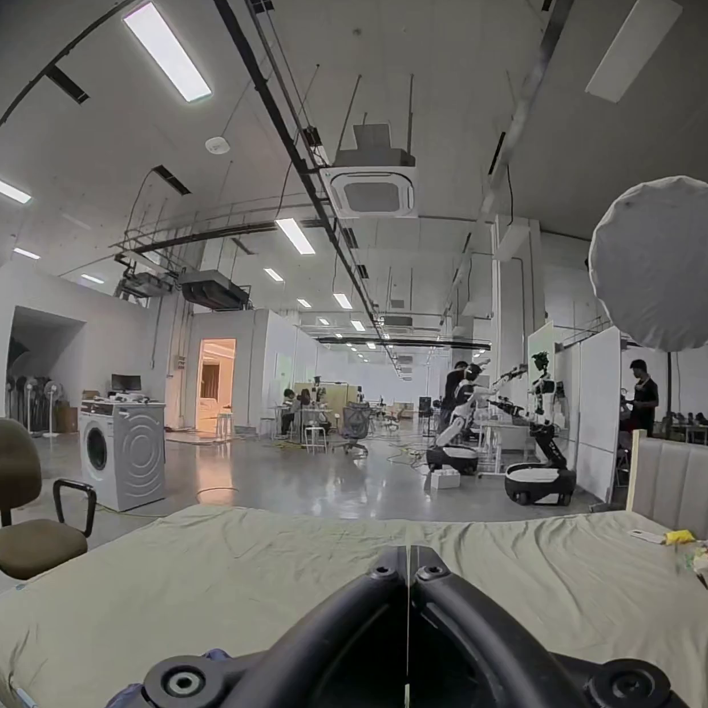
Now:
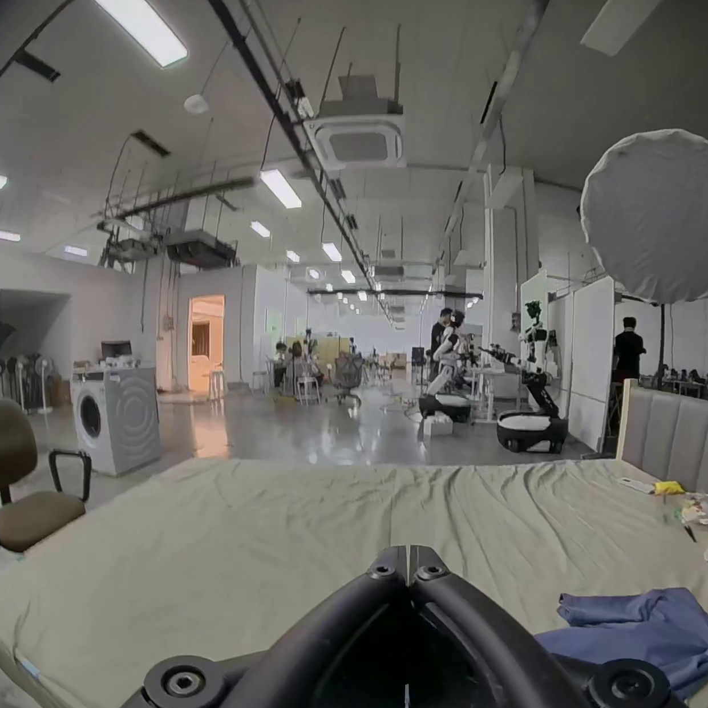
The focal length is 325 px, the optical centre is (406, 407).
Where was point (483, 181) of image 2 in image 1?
[491, 232]
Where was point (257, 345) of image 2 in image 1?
[265, 390]
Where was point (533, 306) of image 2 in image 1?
[540, 357]
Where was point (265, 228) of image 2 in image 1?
[278, 274]
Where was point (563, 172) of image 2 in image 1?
[568, 222]
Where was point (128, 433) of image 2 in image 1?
[133, 470]
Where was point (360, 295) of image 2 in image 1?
[369, 345]
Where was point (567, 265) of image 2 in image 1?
[572, 314]
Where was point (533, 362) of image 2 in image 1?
[541, 414]
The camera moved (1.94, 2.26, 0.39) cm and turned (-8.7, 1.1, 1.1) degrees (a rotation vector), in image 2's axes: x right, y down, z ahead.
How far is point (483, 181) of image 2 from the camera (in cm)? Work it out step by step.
Match in image 1: (491, 232)
Lens distortion: too large to triangulate
Estimated depth ≈ 582.0 cm
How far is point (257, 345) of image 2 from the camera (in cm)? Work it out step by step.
Match in image 1: (265, 390)
Lens distortion: too large to triangulate
Estimated depth ≈ 673.7 cm
